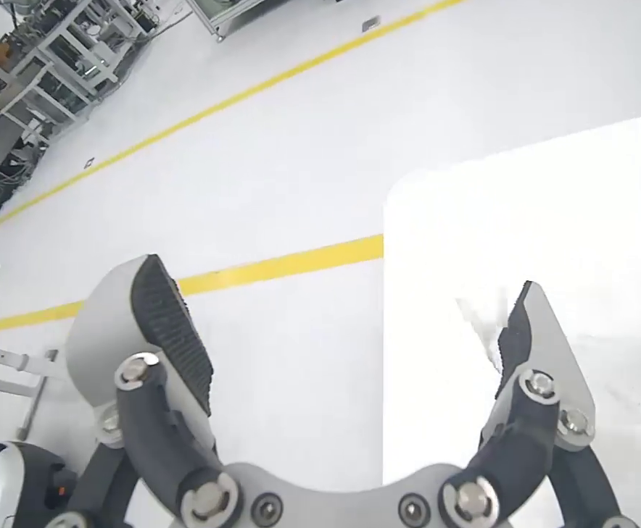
**Question:** Please report the distance between the lens and the spot at pixel 282,51.
**Answer:** 2.37m

**Question:** Give the depth of the spot at pixel 561,9 relative to the camera.
**Answer:** 1.38m

**Question:** Could you estimate how far the spot at pixel 316,385 is from the camera?
**Answer:** 1.12m

